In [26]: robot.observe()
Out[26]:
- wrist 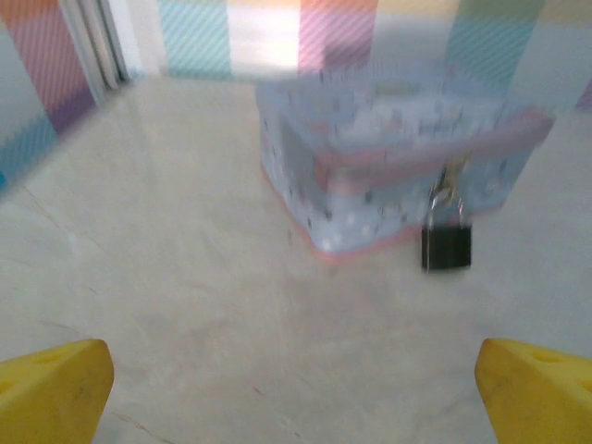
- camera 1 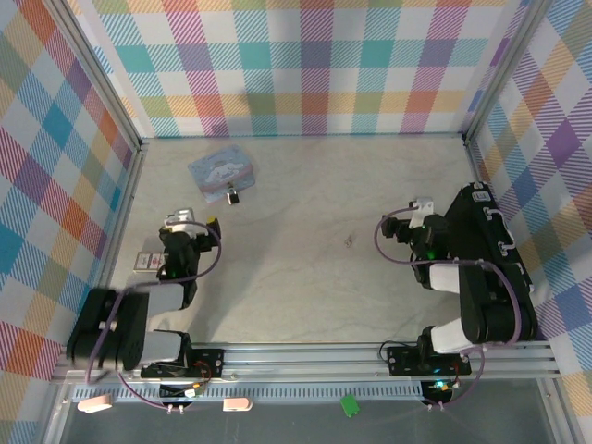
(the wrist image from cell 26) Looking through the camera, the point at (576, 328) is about 0.210 m away.
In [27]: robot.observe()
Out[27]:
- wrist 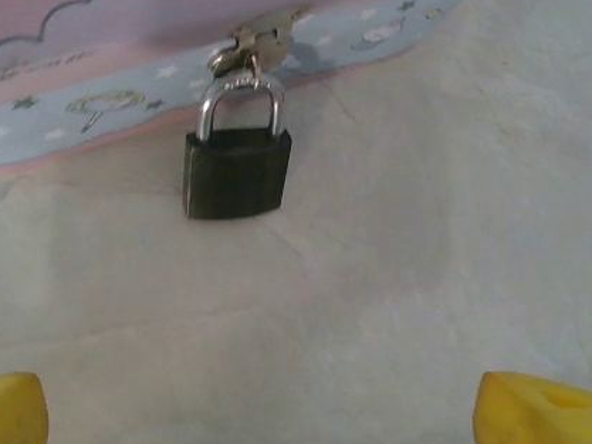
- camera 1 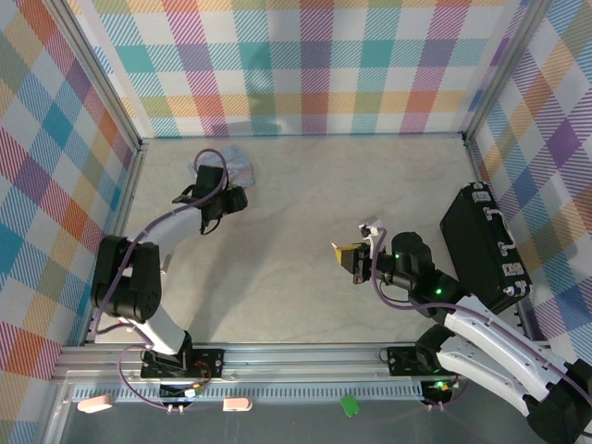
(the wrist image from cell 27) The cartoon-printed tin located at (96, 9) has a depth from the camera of 0.110 m.
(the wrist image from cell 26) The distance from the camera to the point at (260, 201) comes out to 0.286 m.
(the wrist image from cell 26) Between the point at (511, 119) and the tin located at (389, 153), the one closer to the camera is the tin located at (389, 153).
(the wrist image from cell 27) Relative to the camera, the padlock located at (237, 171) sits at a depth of 0.166 m.
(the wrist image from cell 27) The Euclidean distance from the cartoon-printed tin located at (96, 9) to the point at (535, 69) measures 0.186 m.
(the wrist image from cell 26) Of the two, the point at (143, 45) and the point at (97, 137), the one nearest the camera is the point at (97, 137).
